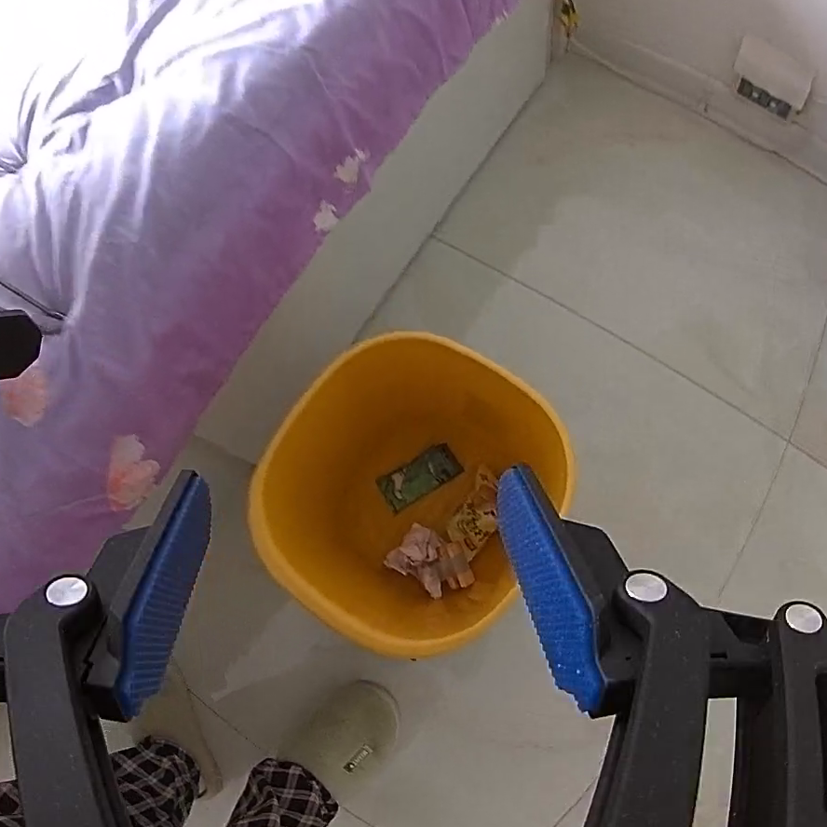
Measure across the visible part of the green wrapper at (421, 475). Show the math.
Physical span ≈ 9.1 cm
Opposite edges: (383, 498), (455, 455)
Apparent span = √((455 − 383)² + (498 − 455)²) = 84 px
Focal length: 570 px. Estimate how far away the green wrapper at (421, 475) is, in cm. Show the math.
Distance from the camera = focal length × physical span / apparent span = 570 × 9.1 / 84 = 61.8 cm
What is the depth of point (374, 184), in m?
0.661
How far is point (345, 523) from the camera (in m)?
0.590
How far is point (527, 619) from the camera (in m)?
0.653
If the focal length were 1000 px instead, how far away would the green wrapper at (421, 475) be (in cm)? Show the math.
Distance from the camera = focal length × physical span / apparent span = 1000 × 9.1 / 84 = 108.3 cm
